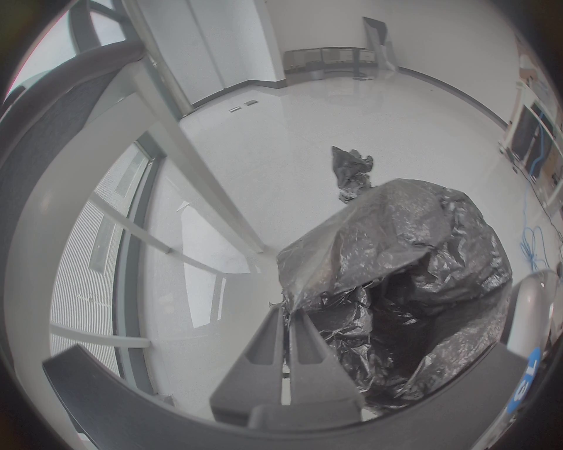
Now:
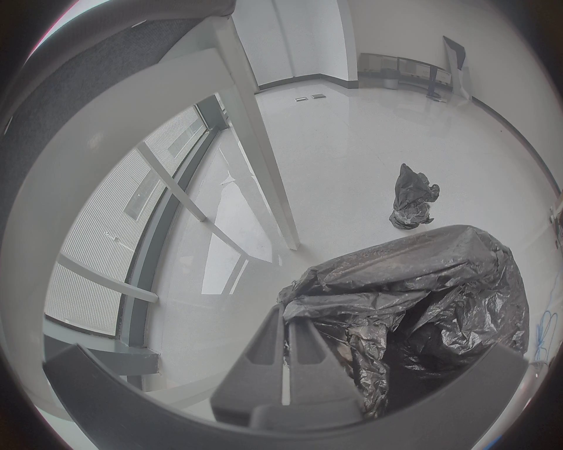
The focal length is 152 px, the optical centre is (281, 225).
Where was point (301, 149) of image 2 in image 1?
[244, 158]
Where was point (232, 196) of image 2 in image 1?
[190, 220]
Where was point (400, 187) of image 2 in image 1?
[336, 167]
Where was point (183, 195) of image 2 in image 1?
[142, 232]
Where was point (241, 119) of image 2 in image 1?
[173, 149]
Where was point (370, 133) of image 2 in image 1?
[305, 126]
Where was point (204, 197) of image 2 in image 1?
[164, 228]
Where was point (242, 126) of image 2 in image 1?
[176, 155]
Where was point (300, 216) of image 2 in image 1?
[258, 220]
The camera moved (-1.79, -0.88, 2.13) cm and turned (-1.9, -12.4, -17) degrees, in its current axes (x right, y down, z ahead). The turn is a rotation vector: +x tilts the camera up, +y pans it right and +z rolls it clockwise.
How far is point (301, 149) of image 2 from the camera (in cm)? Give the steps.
In image 1: (244, 158)
Lens distortion: small
Without the rotation = (244, 158) rotated by (1.9, 12.4, 17) degrees = (299, 150)
Shift in x = 299 − 301 = -2 px, too small to triangulate
Estimated depth ≈ 62.7 cm
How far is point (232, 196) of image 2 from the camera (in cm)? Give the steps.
In image 1: (190, 220)
Lens distortion: too large to triangulate
Estimated depth ≈ 56.1 cm
